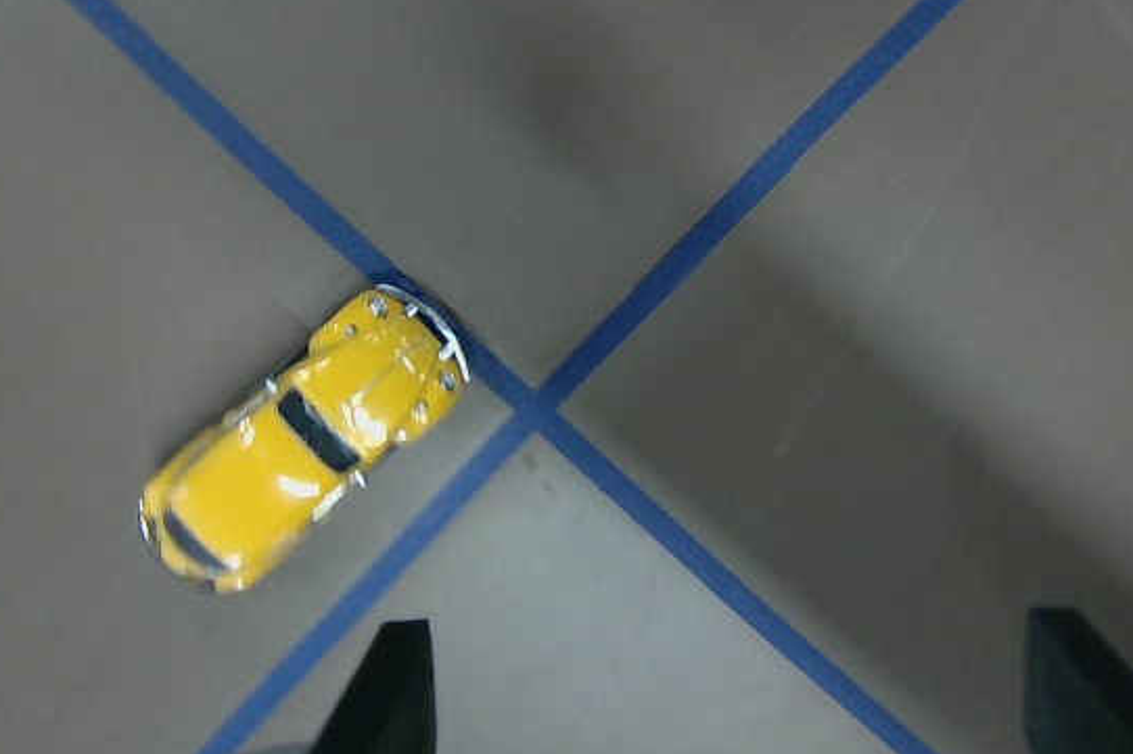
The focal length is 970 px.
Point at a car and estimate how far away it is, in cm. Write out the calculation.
Location: (228, 508)
Endpoints: (163, 565), (442, 318)
Span in pixels = sqrt((442 - 163)^2 + (565 - 318)^2) = 373 px
Physical span ≈ 11.8 cm
Distance = focal length * physical span / span in pixels = 970 * 11.8 / 373 = 30.7 cm
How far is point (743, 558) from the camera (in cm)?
31.2
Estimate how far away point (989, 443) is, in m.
0.308
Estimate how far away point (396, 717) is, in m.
0.126
